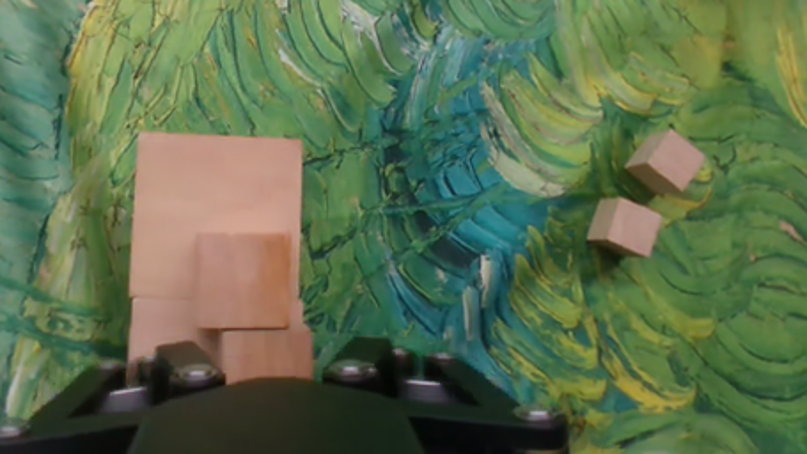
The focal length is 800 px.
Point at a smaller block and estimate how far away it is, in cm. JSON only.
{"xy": [626, 224], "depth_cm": 34.7}
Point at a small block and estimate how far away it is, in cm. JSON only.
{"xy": [243, 289], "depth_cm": 25.8}
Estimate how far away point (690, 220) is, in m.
0.369
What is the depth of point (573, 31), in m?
0.375
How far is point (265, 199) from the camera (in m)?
0.293
